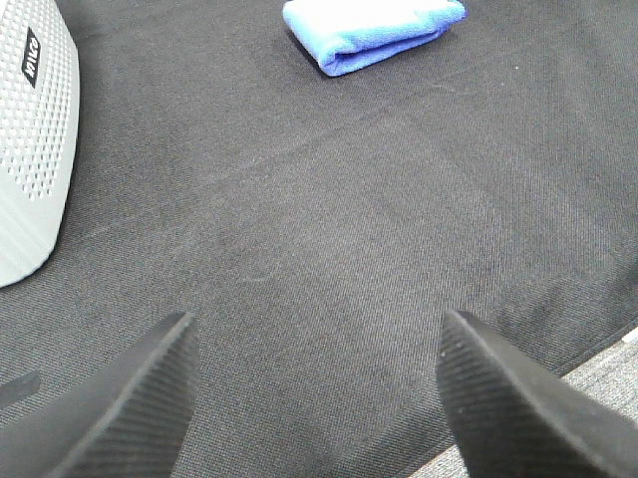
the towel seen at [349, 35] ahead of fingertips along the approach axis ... 41.5 centimetres
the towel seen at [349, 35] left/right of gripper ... Right
